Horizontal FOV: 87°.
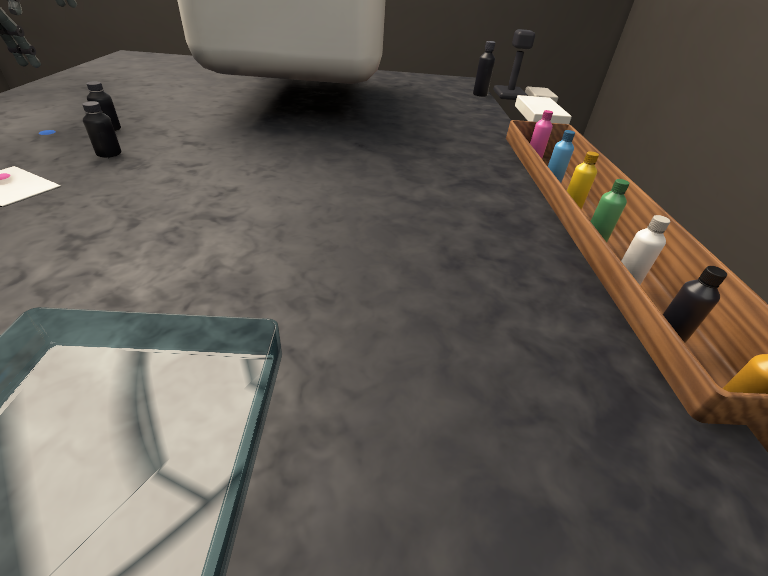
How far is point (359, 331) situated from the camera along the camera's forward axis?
0.422 meters

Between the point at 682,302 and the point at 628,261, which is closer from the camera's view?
the point at 682,302

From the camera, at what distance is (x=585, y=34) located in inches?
83.70

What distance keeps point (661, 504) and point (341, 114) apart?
0.949 metres

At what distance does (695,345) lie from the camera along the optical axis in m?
0.504

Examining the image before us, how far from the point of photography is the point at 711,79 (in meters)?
1.537

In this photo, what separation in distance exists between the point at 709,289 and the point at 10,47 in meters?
1.164

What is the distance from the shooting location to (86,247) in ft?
1.642

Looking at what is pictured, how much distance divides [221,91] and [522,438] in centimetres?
111.1

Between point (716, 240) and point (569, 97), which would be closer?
point (716, 240)

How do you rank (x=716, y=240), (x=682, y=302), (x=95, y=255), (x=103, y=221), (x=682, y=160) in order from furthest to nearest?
1. (x=682, y=160)
2. (x=716, y=240)
3. (x=103, y=221)
4. (x=95, y=255)
5. (x=682, y=302)

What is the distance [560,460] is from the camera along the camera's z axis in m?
0.326

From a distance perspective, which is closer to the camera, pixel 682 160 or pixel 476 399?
pixel 476 399

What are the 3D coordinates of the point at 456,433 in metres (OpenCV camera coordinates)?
(0.061, 0.122, 0.338)

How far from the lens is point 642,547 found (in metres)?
0.280

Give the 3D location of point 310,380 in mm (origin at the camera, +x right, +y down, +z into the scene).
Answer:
(-67, 85, 369)

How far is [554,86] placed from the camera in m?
2.286

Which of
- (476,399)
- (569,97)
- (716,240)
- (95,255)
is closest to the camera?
(476,399)

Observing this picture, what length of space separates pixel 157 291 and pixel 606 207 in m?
0.626

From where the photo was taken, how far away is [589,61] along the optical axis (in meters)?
2.206

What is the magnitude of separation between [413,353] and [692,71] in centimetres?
197.3

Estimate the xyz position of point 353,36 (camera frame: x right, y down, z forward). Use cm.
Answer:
(-5.7, -47.0, 75.2)

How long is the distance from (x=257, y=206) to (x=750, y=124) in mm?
1681
